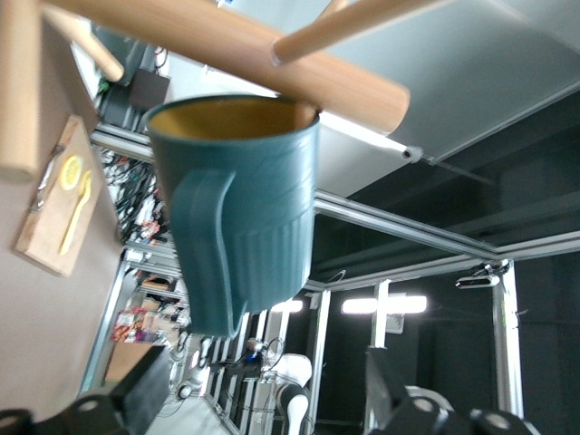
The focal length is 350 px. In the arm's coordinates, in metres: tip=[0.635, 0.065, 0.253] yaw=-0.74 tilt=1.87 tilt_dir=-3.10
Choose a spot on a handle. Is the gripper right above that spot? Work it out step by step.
Handle: pixel (196, 207)
Spot straight below the gripper: left of the image
Offset right in the image ≈ 0.052 m
Offset up in the image ≈ -0.034 m
Image right, in the arm's axes = (cos(yaw), sin(yaw)) = (cos(-0.74), sin(-0.74)) = (0.738, -0.674)
Image up, in the arm's axes = (-sin(yaw), cos(yaw)) = (0.674, 0.738)
Move = offset right * image right + offset up * image up = 0.052 * (0.738, -0.674) + (-0.034) * (0.674, 0.738) = (0.015, -0.060) m
Target = tip + move = (0.635, 0.065) + (0.015, -0.060) = (0.650, 0.005) m
Length of the move = sqrt(0.015^2 + (-0.060)^2) = 0.062 m
Lined up (within 0.02 m)? 0.062 >= 0.02, so no
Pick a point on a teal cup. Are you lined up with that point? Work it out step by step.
Teal cup: pixel (234, 154)
Spot straight below the gripper: left of the image
Offset right in the image ≈ 0.067 m
Offset up in the image ≈ -0.051 m
Image right, in the arm's axes = (cos(yaw), sin(yaw)) = (cos(-0.74), sin(-0.74)) = (0.738, -0.674)
Image up, in the arm's axes = (-sin(yaw), cos(yaw)) = (0.674, 0.738)
Move = offset right * image right + offset up * image up = 0.067 * (0.738, -0.674) + (-0.051) * (0.674, 0.738) = (0.015, -0.083) m
Target = tip + move = (0.635, 0.065) + (0.015, -0.083) = (0.650, -0.018) m
Length of the move = sqrt(0.015^2 + (-0.083)^2) = 0.084 m
Lined up (within 0.02 m)? 0.084 >= 0.02, so no
